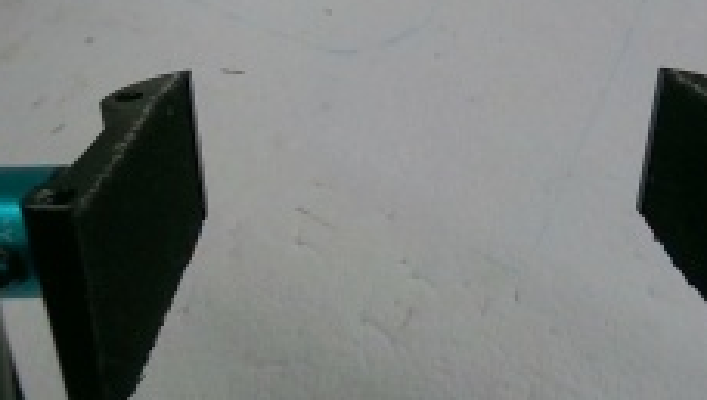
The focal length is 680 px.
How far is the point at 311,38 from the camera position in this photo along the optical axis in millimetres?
244

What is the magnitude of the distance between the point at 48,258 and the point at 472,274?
5.09 inches

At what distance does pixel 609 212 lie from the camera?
0.655ft

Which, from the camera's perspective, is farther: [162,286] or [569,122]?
[569,122]

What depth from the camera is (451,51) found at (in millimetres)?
242

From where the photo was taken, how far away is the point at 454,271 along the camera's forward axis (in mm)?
187

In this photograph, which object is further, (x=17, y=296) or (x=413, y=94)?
(x=413, y=94)

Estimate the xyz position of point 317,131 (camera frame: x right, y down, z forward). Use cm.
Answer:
(-1.1, -2.2, 21.6)

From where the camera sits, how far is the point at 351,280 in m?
0.184

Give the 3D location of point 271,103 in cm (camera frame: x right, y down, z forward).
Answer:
(-2.7, -3.2, 22.3)

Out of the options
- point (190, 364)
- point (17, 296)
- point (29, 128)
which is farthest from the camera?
point (29, 128)

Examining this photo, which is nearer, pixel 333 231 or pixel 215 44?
pixel 333 231

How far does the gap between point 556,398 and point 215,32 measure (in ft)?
0.551

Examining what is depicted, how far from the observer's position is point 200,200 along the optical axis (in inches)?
4.75

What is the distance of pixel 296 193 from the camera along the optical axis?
0.201 metres

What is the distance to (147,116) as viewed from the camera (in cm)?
9.5

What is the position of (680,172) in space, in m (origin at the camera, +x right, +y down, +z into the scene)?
(0.051, -0.004, 0.103)

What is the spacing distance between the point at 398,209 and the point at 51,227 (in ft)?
0.434

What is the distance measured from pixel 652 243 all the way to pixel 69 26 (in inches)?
8.29

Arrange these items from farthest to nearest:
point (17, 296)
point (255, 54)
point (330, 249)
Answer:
point (255, 54) > point (330, 249) > point (17, 296)

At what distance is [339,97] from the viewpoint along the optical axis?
0.226m

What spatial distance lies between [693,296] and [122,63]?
7.66 inches

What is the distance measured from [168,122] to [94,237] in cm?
2.9
